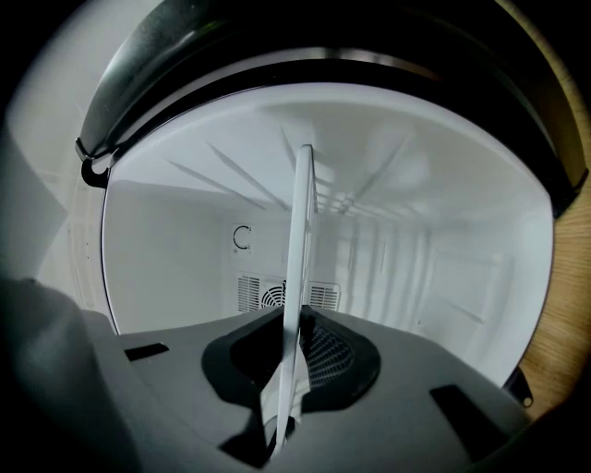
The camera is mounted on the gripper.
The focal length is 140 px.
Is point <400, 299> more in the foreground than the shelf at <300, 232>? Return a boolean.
false
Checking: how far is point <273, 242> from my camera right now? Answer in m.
Maybe 0.252 m.
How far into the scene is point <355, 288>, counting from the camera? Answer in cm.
That's 24.3 cm.
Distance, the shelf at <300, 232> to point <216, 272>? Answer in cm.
That's roughly 24.5 cm.
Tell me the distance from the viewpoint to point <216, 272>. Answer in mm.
Estimated at 250 mm.
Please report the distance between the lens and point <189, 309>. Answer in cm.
Maybe 18.8 cm.
